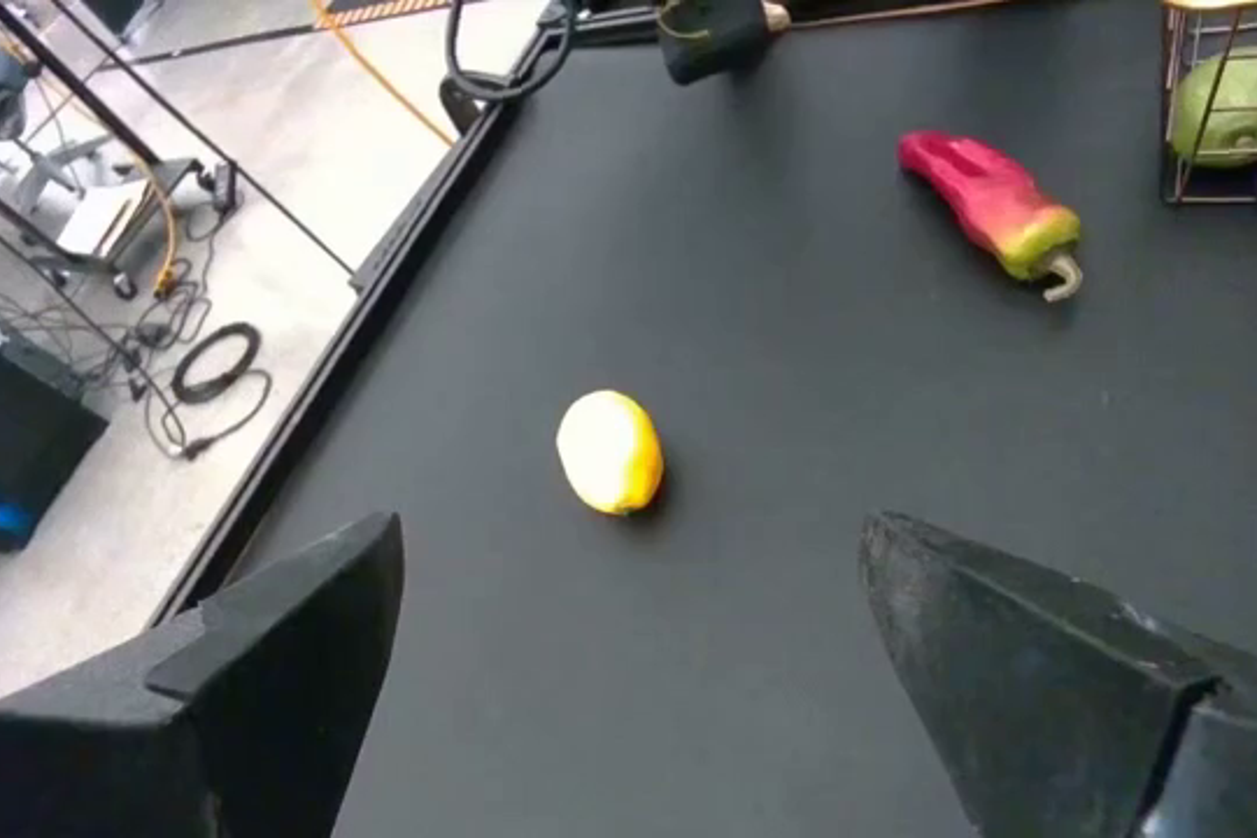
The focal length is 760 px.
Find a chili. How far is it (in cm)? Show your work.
Location: (990, 199)
Endpoints: (968, 238), (1026, 171)
Apparent size = √((1026 - 968)² + (238 - 171)²) = 89 px
Actual size ≈ 4.1 cm
Distance from the camera = focal length × actual size / apparent size = 760 × 4.1 / 89 = 35.0 cm
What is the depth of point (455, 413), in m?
0.482
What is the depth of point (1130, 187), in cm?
37.0
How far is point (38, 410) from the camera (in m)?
2.184
